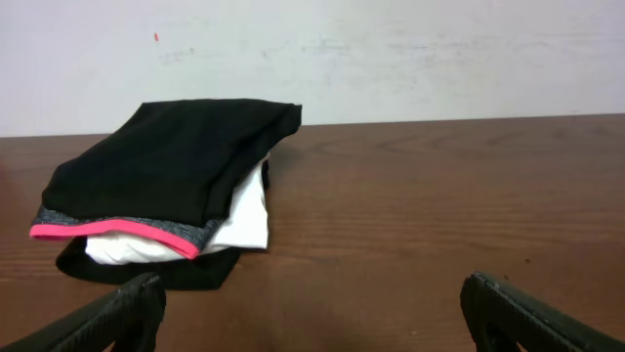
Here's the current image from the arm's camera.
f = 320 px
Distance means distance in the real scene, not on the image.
Q: How far does the point at (162, 129) sit from the point at (220, 18)? Roughly is fine. Say it as you would aloud.
A: twenty-six centimetres
Q: Which of the two, the point at (435, 327) or the point at (60, 250), is further from the camera?
A: the point at (60, 250)
Q: If you measured from the camera, how much farther would the point at (162, 129) be than the point at (200, 312)? Roughly is fine. Say it as you would aloud.
A: eight centimetres
Q: Say which is more distant from the camera: the point at (124, 193) or the point at (140, 116).
A: the point at (140, 116)
Q: Give me the range from the camera to the point at (220, 18). Roughly is fine. Say it as you would aloud.
A: fifty-two centimetres
